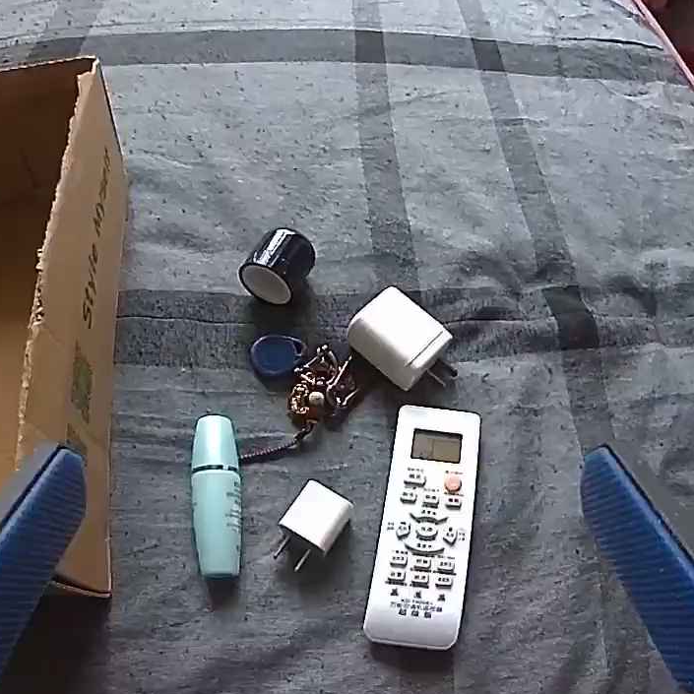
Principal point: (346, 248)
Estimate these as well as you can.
What is the 3D position of the teal tube relative to the camera, given as x, y, z in inches with axes x right, y down, z forward?
(-2.4, 4.4, 11.3)
Estimate the offset from the camera to the white remote in inches, expressed along x right, y down, z forward.
(1.8, 5.1, 11.4)
Can you work out the 3D position of the dark blue roll relative to the camera? Please use x right, y down, z forward and give the numbers in inches.
(-1.4, -0.1, 14.2)
